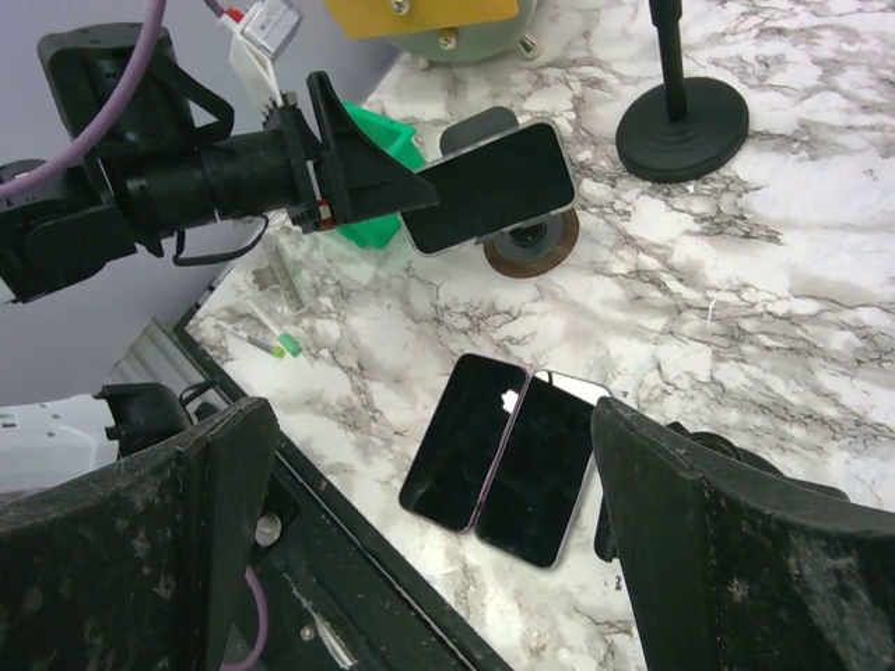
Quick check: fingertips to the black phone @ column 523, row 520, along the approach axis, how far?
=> About 8.0 centimetres, forward only.
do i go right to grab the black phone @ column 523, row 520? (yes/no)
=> yes
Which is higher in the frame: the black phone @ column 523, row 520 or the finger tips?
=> The finger tips are higher in the frame.
